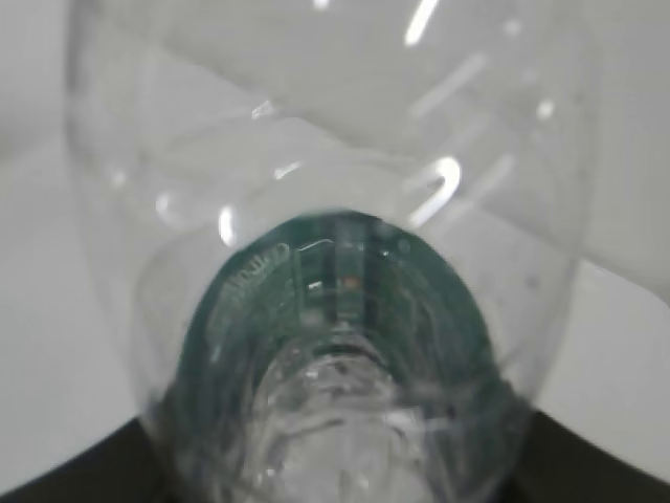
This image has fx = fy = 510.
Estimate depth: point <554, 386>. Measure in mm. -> 402
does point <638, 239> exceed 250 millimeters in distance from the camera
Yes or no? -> Yes
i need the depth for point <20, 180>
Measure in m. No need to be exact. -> 0.38
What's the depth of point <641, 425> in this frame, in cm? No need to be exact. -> 40
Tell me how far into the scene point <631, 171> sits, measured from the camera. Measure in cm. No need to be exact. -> 46
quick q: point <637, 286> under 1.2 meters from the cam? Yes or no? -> Yes
